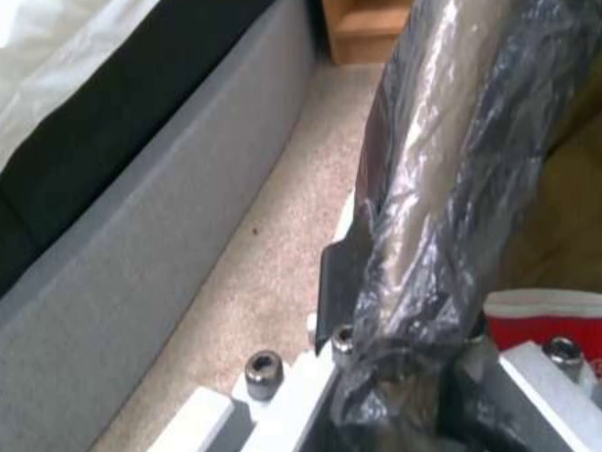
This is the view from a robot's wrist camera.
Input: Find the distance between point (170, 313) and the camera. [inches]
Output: Point (170, 313) sits about 28.4 inches away.
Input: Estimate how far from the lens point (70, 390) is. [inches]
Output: Roughly 23.3 inches.
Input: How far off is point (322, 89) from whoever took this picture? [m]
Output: Maybe 1.093 meters.
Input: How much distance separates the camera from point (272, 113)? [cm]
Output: Its depth is about 91.8 centimeters.
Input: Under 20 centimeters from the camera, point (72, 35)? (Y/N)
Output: N
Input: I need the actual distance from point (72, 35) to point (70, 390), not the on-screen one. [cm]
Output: Somewhere around 32.8 centimeters.
